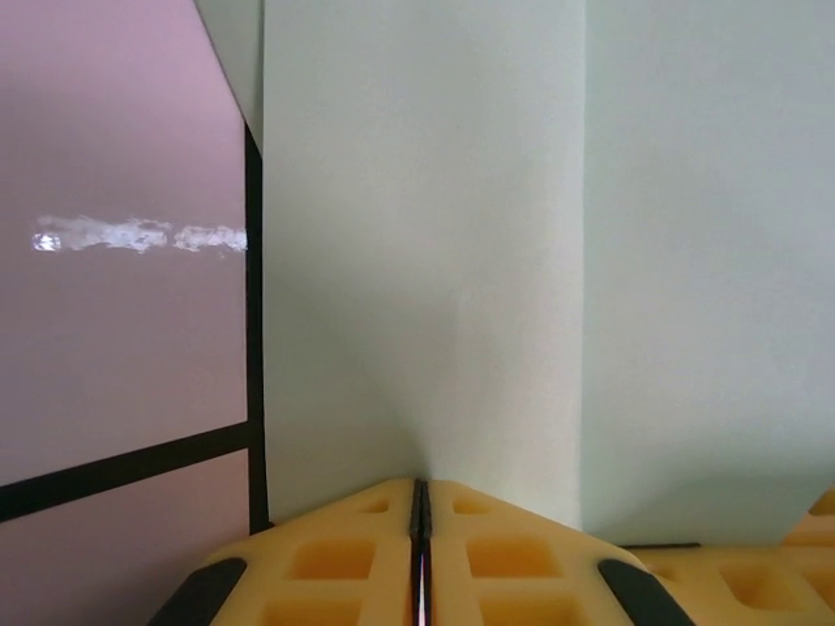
Viewed through the wrist-mounted camera, the green paper seen at (431, 261) is displaced vertically from the gripper's boresight by 42 mm up.
Projected onto the approach axis, the distance from the fingertips to the green paper seen at (431, 261) comes to 12 mm.
